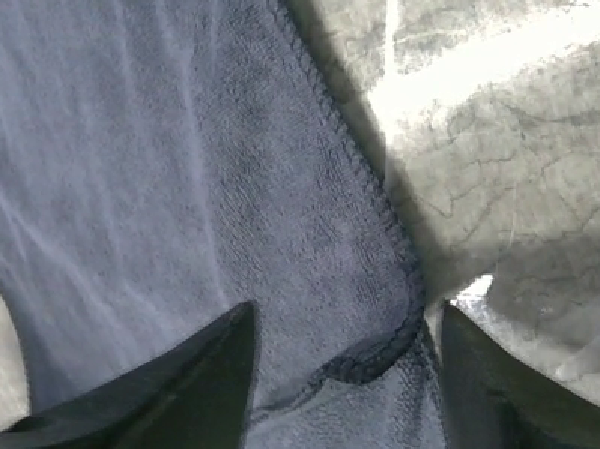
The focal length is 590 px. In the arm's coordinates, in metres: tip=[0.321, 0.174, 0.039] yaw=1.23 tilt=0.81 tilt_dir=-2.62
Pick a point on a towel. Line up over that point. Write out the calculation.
Towel: at (95, 60)
Spot straight below the gripper: (399, 288)
Gap right in the picture ≈ -0.138 m
Gap up in the picture ≈ 0.055 m
Picture right, in the arm's axes = (cos(yaw), sin(yaw)) = (cos(1.23), sin(1.23)) = (0.334, 0.942)
Picture up, in the arm's axes = (-sin(yaw), cos(yaw)) = (-0.942, 0.334)
Move = gap right × picture right + gap up × picture up = -0.138 × (0.334, 0.942) + 0.055 × (-0.942, 0.334) = (-0.098, -0.112) m
Goal = tip + move = (0.321, 0.174) + (-0.098, -0.112) = (0.223, 0.062) m
Length of the move = √((-0.098)² + (-0.112)²) = 0.149 m
Already lined up (within 0.02 m)? 0.149 ≥ 0.02, so no
